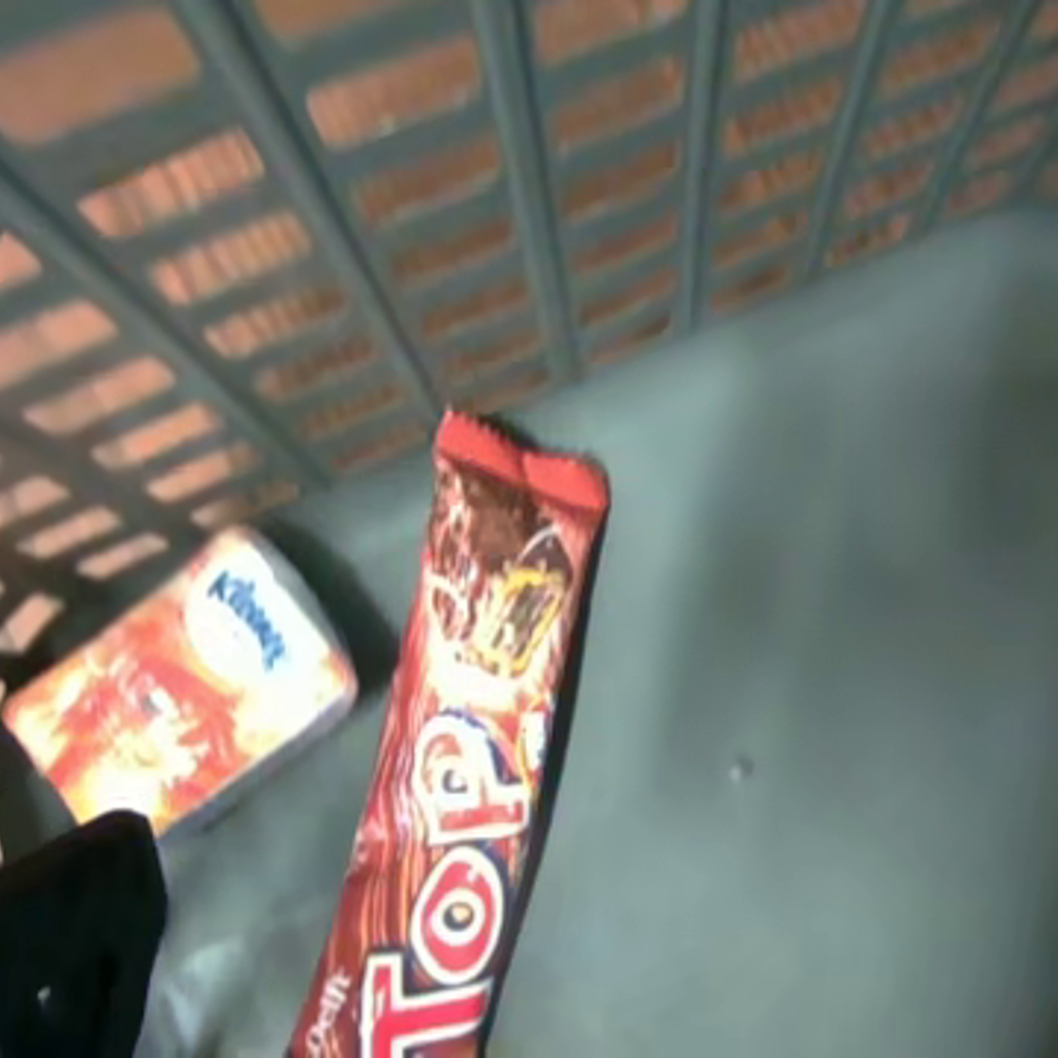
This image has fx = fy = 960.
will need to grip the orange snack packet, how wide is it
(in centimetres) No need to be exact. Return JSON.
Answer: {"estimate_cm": 5}
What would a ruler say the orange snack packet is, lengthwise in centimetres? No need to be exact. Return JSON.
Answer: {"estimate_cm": 8}
